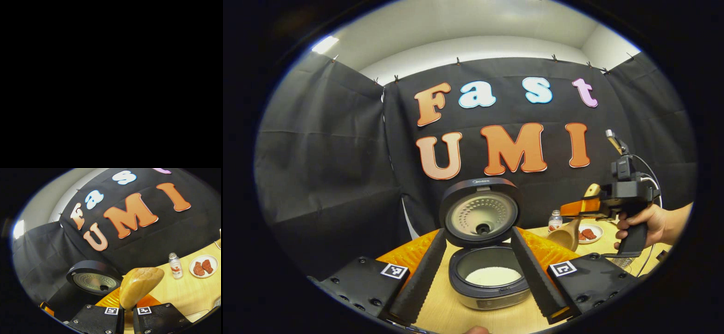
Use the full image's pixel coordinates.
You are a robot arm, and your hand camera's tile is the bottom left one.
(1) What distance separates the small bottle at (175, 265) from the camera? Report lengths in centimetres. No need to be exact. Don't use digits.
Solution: Twenty-eight centimetres.
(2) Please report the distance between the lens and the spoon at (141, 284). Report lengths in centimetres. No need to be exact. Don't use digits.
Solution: Six centimetres.
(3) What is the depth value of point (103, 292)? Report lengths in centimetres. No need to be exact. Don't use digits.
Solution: Thirty-two centimetres.
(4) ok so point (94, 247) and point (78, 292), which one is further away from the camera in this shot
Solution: Point (78, 292).
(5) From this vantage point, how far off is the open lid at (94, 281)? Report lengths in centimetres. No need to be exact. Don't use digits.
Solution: Twenty-nine centimetres.
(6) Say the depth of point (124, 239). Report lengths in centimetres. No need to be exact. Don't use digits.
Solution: Sixty-four centimetres.
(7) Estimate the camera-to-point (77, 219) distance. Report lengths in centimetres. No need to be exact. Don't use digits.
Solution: Seventy-four centimetres.
